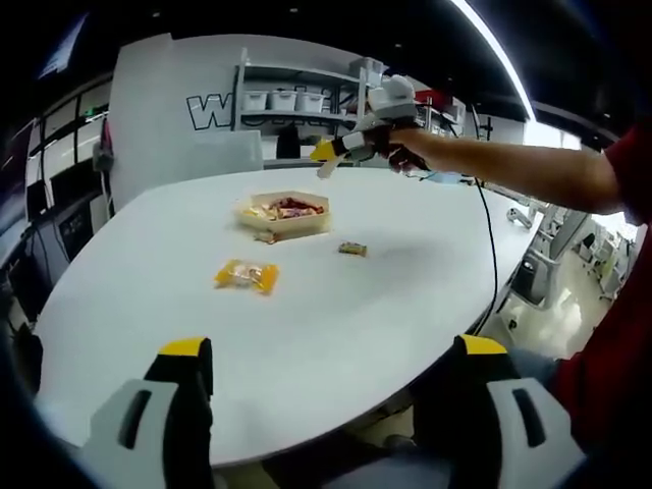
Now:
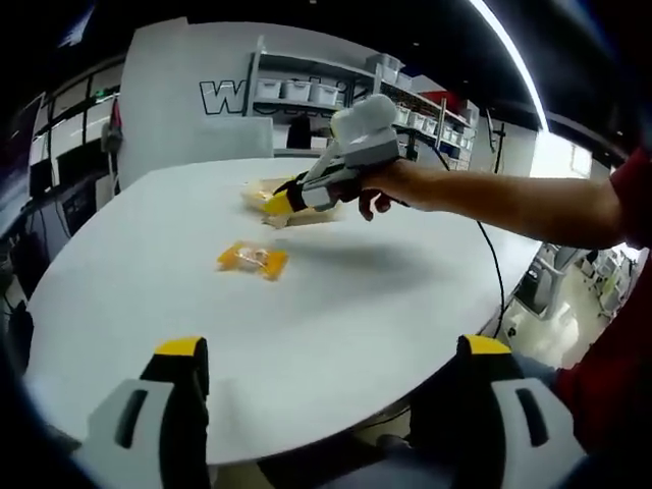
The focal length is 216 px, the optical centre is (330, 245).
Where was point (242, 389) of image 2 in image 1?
[244, 395]
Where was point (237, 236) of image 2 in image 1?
[231, 254]
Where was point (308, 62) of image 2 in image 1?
[292, 71]
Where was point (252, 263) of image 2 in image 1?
[246, 280]
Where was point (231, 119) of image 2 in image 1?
[220, 133]
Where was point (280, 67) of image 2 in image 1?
[265, 78]
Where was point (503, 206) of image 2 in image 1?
moved
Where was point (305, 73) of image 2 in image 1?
[290, 83]
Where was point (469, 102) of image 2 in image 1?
[454, 99]
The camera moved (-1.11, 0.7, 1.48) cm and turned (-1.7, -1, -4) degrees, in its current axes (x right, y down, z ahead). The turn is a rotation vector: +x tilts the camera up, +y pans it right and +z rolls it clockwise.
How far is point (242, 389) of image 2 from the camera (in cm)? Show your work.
In image 1: (244, 395)
Lens distortion: too large to triangulate
Depth by eye: about 11.4 cm
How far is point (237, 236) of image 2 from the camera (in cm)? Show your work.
In image 1: (231, 254)
Lens distortion: too large to triangulate
Depth by eye: about 29.4 cm
